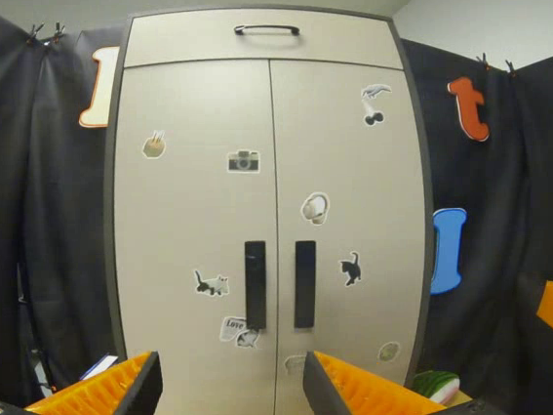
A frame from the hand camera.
Query: How far does the camera sit from the cabinet seen at column 270, row 235? Answer in a sentence.
Result: I'd estimate 43.9 cm.
Query: How far away does the thin handle seen at column 266, row 29 sit from the point where this was shot? Tell me briefly.
Result: Roughly 46.6 cm.
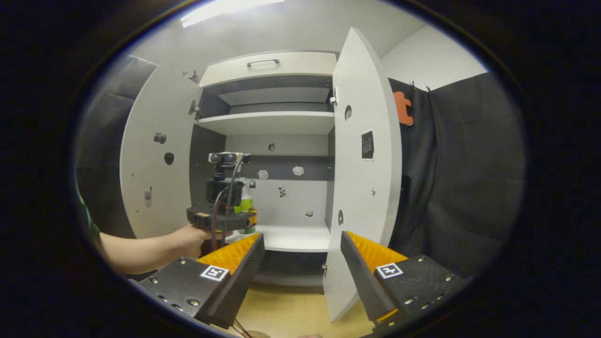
Query: How far does the camera sit from the handle seen at column 264, row 61? Answer in a sentence.
Result: I'd estimate 37.7 cm.
Query: How far away does point column 250, row 99 sit from the point where this was shot? Tell me briefly.
Result: Roughly 58.8 cm.
